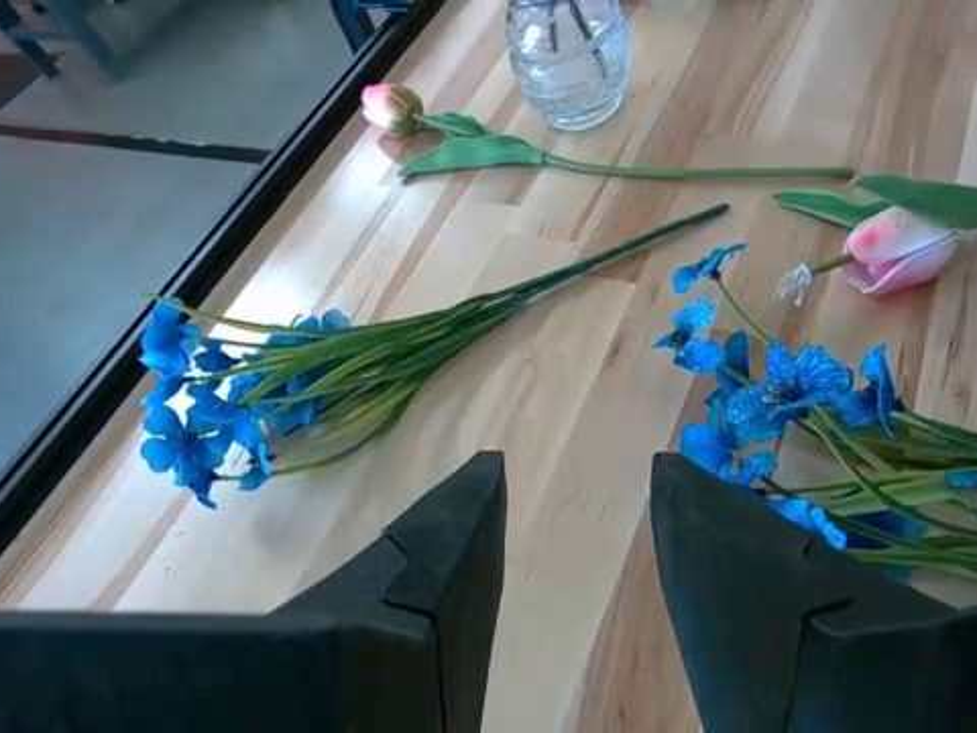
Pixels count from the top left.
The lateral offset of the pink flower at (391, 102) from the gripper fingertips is 10.4 cm to the left.
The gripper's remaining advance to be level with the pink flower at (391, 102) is 39.1 cm.
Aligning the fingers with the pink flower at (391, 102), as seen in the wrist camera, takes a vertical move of 7.6 cm up.
